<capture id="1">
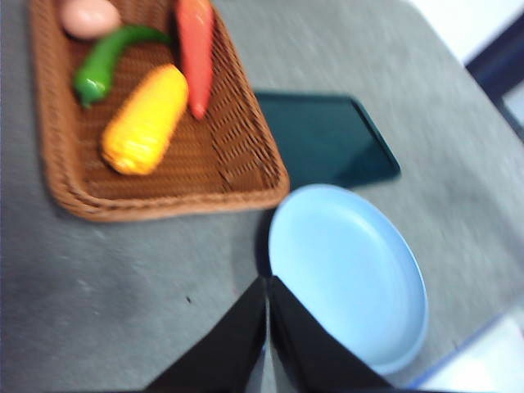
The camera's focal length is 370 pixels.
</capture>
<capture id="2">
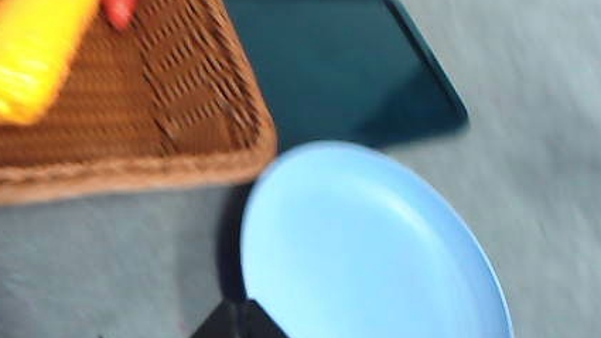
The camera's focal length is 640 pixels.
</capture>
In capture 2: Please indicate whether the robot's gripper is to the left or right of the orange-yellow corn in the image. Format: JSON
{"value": "right"}
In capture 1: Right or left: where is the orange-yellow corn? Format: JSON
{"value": "left"}
